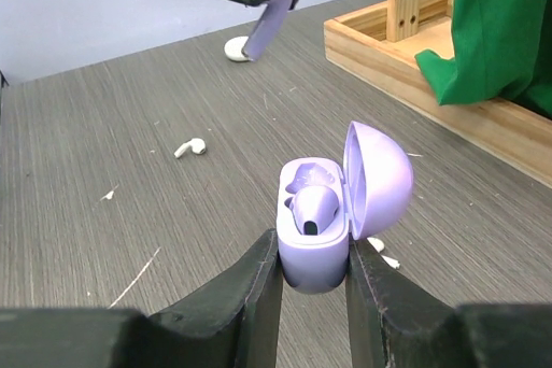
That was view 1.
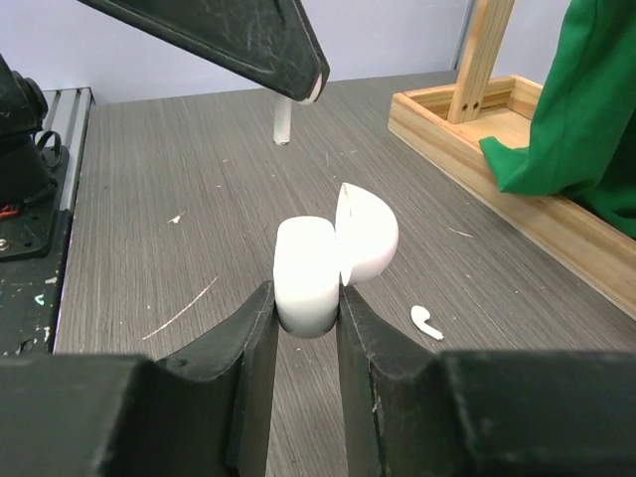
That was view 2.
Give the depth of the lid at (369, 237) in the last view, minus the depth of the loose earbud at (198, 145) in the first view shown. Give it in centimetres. -32.1 centimeters
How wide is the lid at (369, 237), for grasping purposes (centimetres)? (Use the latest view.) 2.0 centimeters
